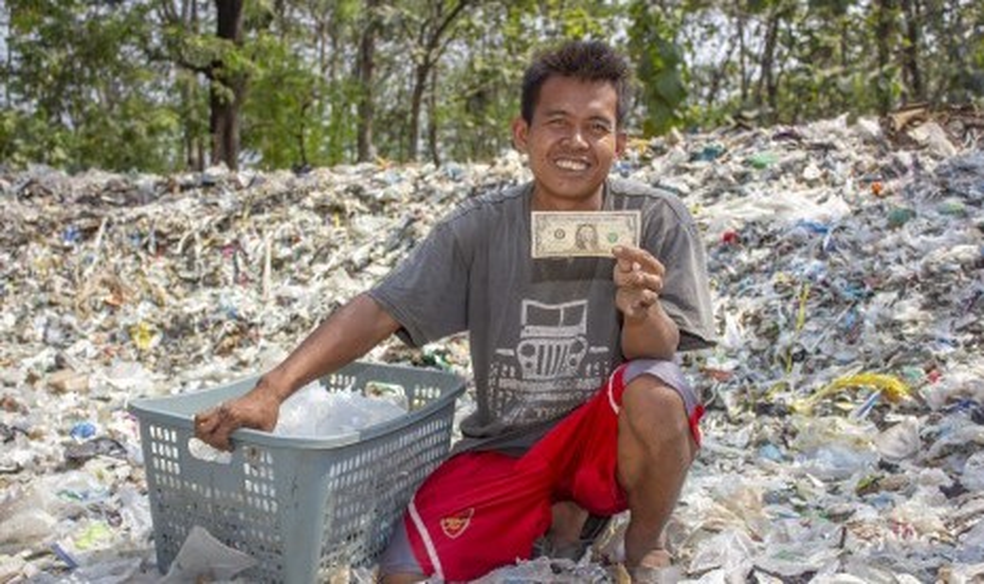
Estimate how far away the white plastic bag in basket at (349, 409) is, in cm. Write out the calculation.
Edges: (280, 409), (409, 409)
Real size ≈ 33.5 cm
Size in the image = 409 − 280 = 129 px
Focal length ≈ 1060 px
Distance = focal length × real size ÷ size in the image = 1060 × 33.5 ÷ 129 = 275.3 cm
